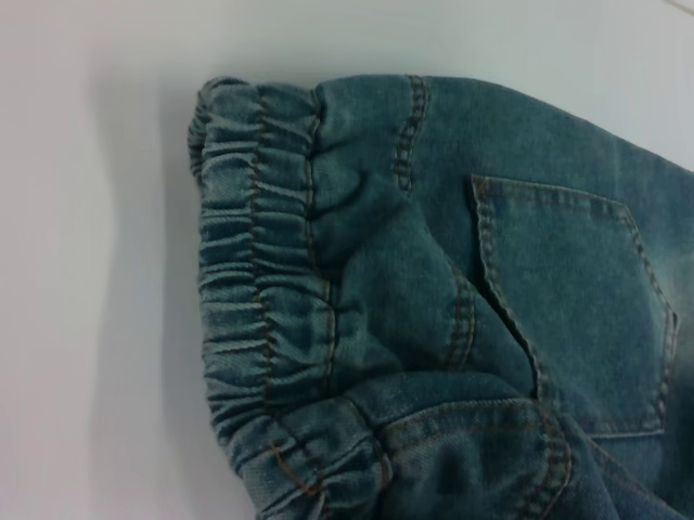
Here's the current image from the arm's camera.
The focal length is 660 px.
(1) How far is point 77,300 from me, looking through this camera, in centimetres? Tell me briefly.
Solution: Measured from the camera, point 77,300 is 20cm away.
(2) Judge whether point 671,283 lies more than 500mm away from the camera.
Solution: No.
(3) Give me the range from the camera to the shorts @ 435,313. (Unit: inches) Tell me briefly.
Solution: The shorts @ 435,313 sits 9in from the camera.
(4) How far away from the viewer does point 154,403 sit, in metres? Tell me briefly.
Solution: Point 154,403 sits 0.20m from the camera.
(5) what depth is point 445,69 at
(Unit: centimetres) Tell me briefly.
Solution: The depth of point 445,69 is 31cm.
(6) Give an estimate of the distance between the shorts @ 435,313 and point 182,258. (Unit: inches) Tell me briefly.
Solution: The distance from the shorts @ 435,313 to point 182,258 is 4in.
